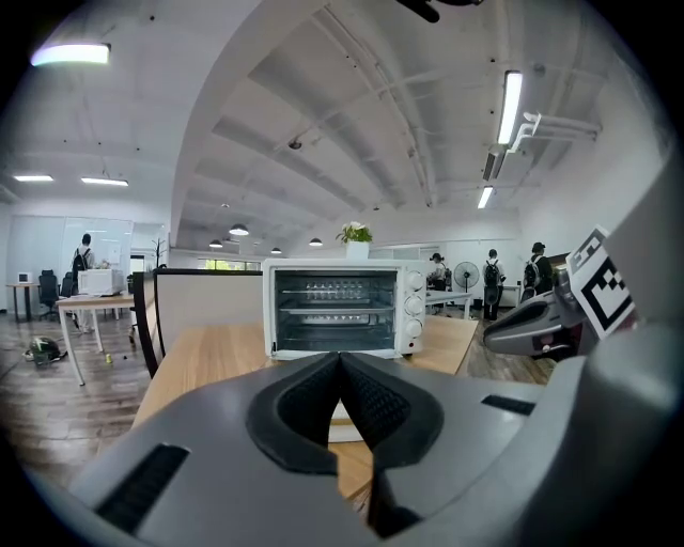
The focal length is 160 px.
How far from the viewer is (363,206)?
19.383ft

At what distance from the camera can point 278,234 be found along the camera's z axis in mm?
6267

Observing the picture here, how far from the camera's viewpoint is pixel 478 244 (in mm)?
4199

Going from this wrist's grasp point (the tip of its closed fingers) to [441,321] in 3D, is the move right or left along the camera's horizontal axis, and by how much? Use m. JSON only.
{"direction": "right", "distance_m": 0.542}

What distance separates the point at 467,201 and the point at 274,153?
585.2cm

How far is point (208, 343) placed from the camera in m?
0.433

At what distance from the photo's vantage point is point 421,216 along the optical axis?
5.090m

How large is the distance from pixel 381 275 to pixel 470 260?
571.3 centimetres

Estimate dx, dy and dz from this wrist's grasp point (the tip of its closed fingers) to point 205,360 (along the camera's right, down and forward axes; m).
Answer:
(-0.368, 0.179, 0.220)

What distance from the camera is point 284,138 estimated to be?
8.478 ft

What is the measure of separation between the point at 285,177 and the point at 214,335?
15.291 feet

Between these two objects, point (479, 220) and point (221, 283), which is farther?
point (479, 220)

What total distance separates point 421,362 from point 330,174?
4756mm

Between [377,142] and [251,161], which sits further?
[251,161]

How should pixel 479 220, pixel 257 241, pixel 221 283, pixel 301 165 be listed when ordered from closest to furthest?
pixel 221 283 → pixel 301 165 → pixel 479 220 → pixel 257 241

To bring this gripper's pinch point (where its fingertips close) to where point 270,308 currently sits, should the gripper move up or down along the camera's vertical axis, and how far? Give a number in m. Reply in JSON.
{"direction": "down", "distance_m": 0.030}

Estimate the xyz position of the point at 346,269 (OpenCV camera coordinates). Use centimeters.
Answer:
(1.7, -1.1, 38.8)

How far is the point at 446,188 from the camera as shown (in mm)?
3847

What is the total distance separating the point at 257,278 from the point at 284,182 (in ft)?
14.496

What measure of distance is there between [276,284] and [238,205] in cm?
583.2

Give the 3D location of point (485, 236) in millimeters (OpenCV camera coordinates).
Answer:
(4637, -1207, 4043)

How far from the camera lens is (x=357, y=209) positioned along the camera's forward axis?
5791 mm

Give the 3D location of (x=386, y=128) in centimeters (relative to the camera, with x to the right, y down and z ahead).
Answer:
(83.4, -262.1, 225.6)

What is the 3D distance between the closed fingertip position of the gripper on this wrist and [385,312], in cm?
31.4

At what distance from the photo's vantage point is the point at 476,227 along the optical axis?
419.6cm

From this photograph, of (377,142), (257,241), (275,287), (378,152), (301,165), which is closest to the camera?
(275,287)

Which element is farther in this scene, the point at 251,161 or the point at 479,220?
the point at 479,220
